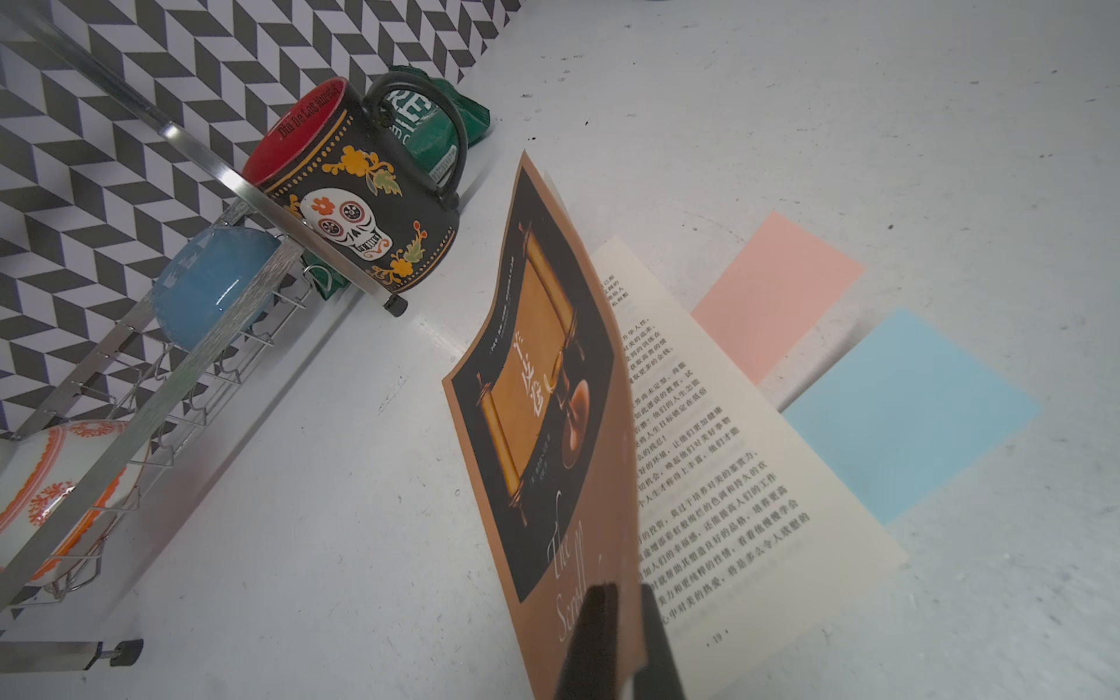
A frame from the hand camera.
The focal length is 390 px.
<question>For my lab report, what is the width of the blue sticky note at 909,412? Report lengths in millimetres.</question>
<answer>I'd estimate 67 mm.</answer>
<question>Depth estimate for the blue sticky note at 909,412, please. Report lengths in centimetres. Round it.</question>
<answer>About 15 cm.</answer>
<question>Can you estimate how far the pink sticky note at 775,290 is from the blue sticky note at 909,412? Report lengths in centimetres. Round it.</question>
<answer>Around 7 cm, point to point.</answer>
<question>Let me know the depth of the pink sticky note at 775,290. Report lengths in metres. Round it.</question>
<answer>0.19 m or so.</answer>
